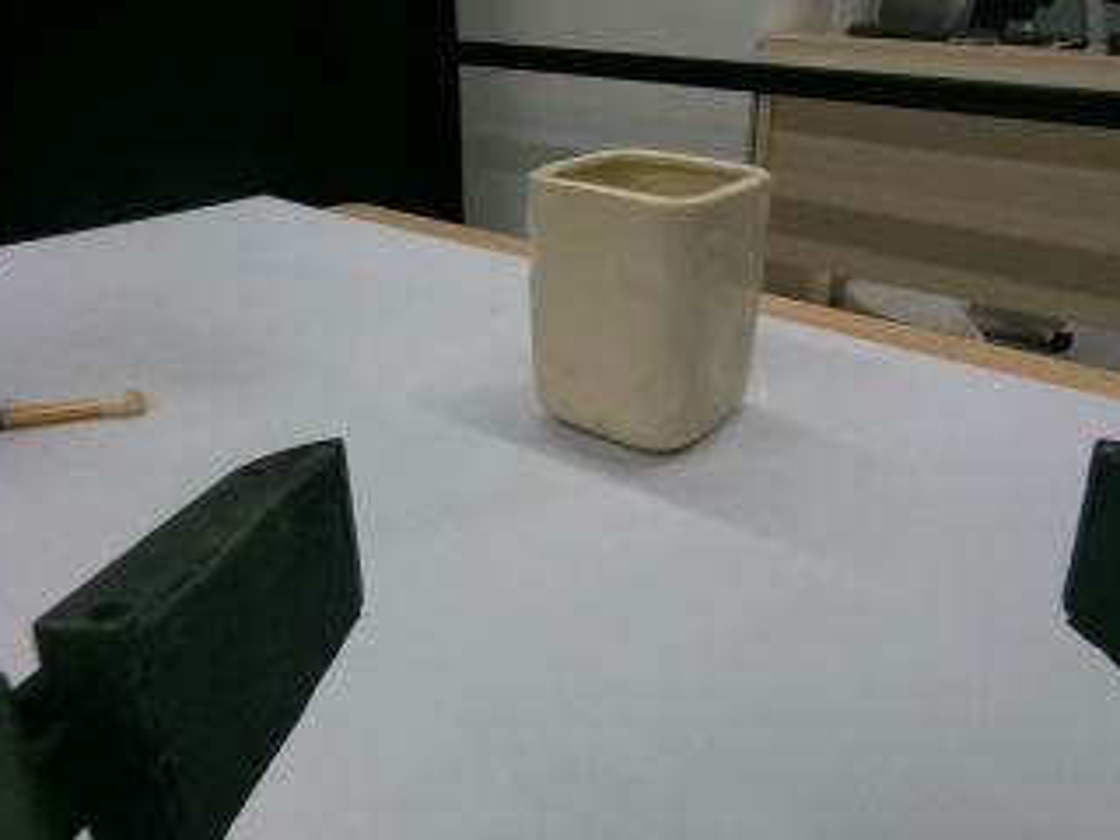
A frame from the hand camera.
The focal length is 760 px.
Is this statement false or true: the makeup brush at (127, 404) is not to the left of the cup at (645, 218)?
False.

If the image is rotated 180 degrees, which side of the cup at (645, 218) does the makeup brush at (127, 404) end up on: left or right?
Right.

